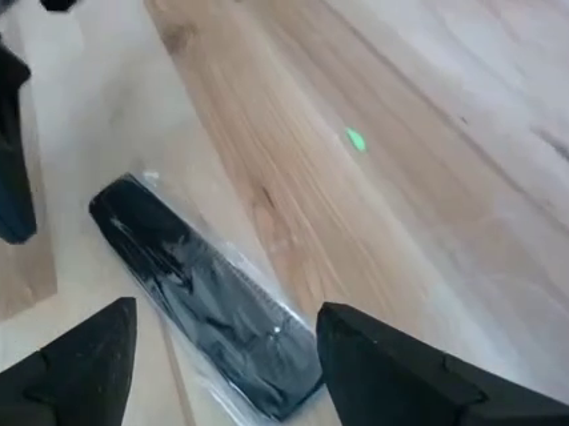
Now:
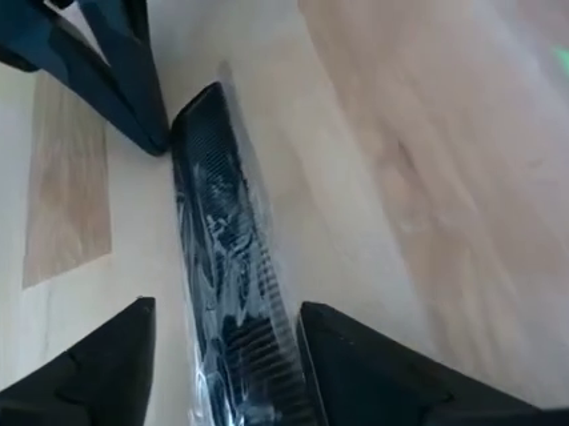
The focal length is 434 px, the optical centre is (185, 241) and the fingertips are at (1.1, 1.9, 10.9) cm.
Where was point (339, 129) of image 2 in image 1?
[224, 182]
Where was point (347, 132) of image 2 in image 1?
[229, 184]
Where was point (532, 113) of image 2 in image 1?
[338, 168]
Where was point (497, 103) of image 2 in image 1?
[319, 161]
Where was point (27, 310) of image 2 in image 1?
out of view
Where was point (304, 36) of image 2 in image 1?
[193, 119]
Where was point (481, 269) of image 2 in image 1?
[320, 270]
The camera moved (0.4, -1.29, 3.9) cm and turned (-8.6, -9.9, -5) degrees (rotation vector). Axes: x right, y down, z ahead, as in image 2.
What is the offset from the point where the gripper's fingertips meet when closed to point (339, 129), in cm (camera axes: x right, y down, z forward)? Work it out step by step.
In image 1: (224, 182)
Lens distortion: small
Without the rotation = (224, 182) rotated by (8.6, 9.9, 5) degrees = (313, 118)
Shift in x = 313 - 339 = -26 px
Pixels from centre = 313 - 185 = 128 px
Depth = (focal length × move right - pixels from centre × move ahead) / shift = (434 × 0.4 - 128 × 3.9) / (-26) = (173.6 - 499.2) / (-26) = -325.6 / (-26) = 12.5 cm
Right of the camera = (x - centre x) × depth / focal length = (339 - 185) × 12.5 / 434 = 4.4 cm
Down from the camera = (y - centre y) × depth / focal length = (129 - 241) × 12.5 / 434 = -3.2 cm
From the fingertips = (right, down, depth) - fingertips = (4.4, -3.2, 12.5) - (1.1, 1.9, 10.9) = (3.3, -5.1, 1.6) cm
Between the fingers? no
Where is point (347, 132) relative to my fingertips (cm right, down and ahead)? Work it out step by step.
In image 1: (229, 184)
Lens distortion: small
Without the rotation = (229, 184) rotated by (8.6, 9.9, 5) degrees = (318, 120)
Shift in x = 318 - 347 = -29 px
Pixels from centre = 318 - 185 = 133 px
Depth = (focal length × move right - pixels from centre × move ahead) / shift = (434 × 0.4 - 133 × 3.9) / (-29) = (173.6 - 518.7) / (-29) = -345.1 / (-29) = 11.9 cm
Right of the camera = (x - centre x) × depth / focal length = (347 - 185) × 11.9 / 434 = 4.4 cm
Down from the camera = (y - centre y) × depth / focal length = (132 - 241) × 11.9 / 434 = -3.0 cm
From the fingertips = (right, down, depth) - fingertips = (4.4, -3.0, 11.9) - (1.1, 1.9, 10.9) = (3.3, -4.9, 1.0) cm
Between the fingers? no
